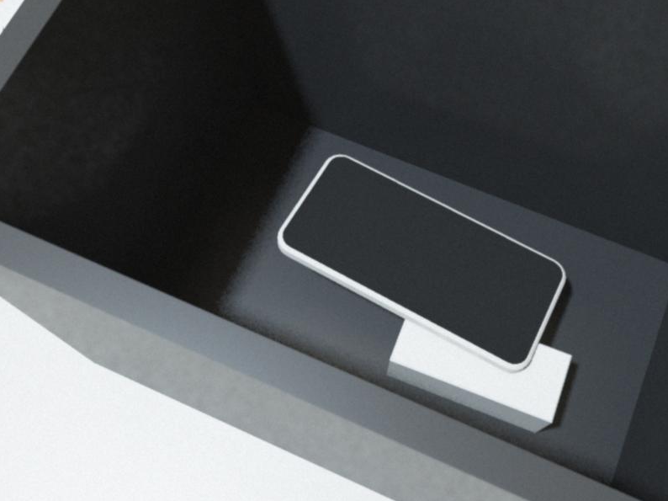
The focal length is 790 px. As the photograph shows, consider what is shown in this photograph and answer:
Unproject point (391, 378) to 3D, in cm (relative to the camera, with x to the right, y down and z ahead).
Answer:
(3.2, 7.2, 44.1)

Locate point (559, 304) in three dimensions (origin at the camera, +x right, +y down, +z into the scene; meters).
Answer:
(0.130, 0.031, 0.454)

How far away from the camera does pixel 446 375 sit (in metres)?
0.401

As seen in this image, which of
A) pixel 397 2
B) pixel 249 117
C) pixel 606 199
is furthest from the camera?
pixel 249 117

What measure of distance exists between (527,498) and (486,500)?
0.040 m

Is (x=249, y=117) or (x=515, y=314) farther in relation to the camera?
(x=249, y=117)

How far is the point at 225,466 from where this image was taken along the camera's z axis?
0.429 m

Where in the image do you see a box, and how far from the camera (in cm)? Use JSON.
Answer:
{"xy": [480, 378], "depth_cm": 40.0}

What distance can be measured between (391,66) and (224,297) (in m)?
0.164

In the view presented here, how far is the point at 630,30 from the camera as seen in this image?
308mm

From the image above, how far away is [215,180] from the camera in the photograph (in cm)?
48.6

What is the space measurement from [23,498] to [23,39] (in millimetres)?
267

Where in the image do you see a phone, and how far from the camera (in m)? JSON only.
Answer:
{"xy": [424, 262], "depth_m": 0.415}

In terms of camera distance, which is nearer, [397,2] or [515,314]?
[397,2]

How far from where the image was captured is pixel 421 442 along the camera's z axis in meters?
0.216

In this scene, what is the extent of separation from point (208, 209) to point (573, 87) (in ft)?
0.748

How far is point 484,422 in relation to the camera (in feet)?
1.415

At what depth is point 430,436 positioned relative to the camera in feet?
0.711

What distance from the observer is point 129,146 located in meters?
0.361
